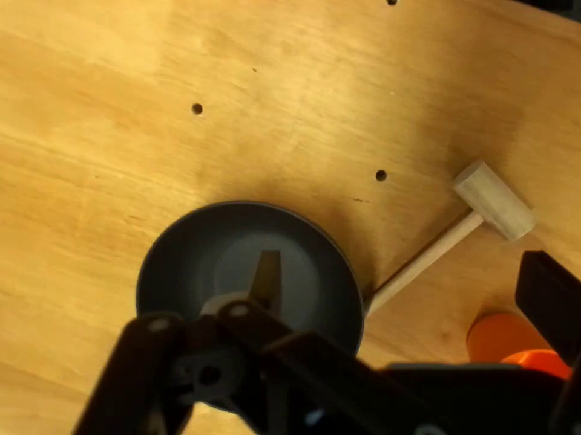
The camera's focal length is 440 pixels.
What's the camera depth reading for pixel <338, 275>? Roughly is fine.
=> Roughly 35 cm from the viewpoint.
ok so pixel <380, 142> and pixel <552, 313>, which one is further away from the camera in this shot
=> Pixel <380, 142>.
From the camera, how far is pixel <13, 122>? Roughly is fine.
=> That's 40 cm.
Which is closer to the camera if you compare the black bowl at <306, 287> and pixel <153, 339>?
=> Pixel <153, 339> is the nearer one.
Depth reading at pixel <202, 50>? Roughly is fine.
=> Its depth is about 36 cm.
